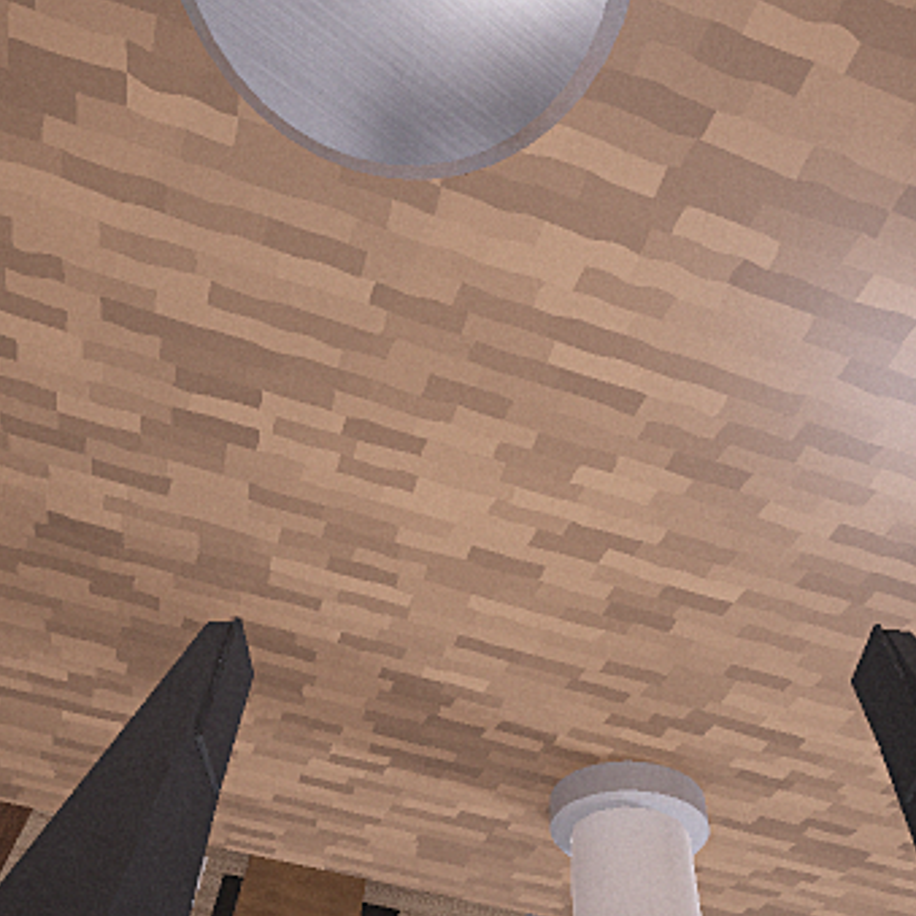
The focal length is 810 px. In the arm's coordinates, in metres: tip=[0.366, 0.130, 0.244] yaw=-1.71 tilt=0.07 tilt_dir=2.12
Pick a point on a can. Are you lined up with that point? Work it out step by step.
Can: at (406, 22)
Where the gripper would land: (548, 206)
Error right in the image ~ -0.027 m
Error up in the image ~ 0.073 m
Image right, in the arm's axes = (cos(yaw), sin(yaw)) = (cos(-1.71), sin(-1.71)) = (-0.139, -0.990)
Image up, in the arm's axes = (-sin(yaw), cos(yaw)) = (0.990, -0.139)
Move = error right * image right + error up * image up = -0.027 * (-0.139, -0.990) + 0.073 * (0.990, -0.139) = (0.076, 0.017) m
Goal = tip + move = (0.366, 0.130) + (0.076, 0.017) = (0.442, 0.147) m
Distance to move = sqrt(0.076**2 + 0.017**2) = 0.078 m
Lined up (within 0.02 m)? 0.078 >= 0.02, so no
